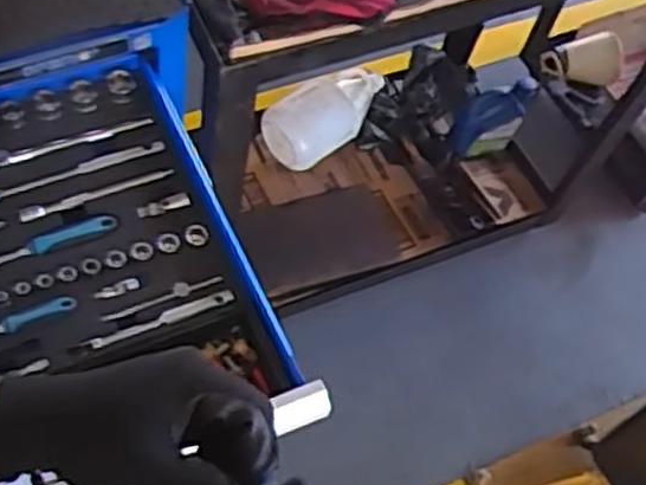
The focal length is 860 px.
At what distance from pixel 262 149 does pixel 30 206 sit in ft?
3.737

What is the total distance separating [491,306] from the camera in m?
1.859

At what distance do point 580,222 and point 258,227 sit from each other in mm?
750

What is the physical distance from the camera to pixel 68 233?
764 millimetres

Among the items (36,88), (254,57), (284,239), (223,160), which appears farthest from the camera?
(284,239)

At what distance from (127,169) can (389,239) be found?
41.06 inches

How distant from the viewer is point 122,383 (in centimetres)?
44.7

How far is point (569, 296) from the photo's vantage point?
193.2 centimetres

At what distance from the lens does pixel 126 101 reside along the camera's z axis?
0.843 meters

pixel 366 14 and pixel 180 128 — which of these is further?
pixel 366 14

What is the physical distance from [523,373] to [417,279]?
0.949ft

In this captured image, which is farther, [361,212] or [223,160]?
[361,212]

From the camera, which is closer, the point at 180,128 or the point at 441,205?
the point at 180,128

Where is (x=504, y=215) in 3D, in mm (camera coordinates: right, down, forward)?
(382, -58, 1876)

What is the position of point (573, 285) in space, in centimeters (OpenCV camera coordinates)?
(53.7, 9.1, 193.7)

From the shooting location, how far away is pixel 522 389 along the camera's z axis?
1821mm

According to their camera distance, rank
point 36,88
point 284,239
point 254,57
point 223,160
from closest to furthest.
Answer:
point 36,88 → point 254,57 → point 223,160 → point 284,239

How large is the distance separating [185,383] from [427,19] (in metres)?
0.704

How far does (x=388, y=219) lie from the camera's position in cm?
183.3

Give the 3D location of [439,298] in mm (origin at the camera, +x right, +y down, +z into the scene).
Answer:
(239, 115, 1827)

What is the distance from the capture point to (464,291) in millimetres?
1845

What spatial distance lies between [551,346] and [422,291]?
30.0cm

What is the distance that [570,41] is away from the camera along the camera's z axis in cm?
210.4
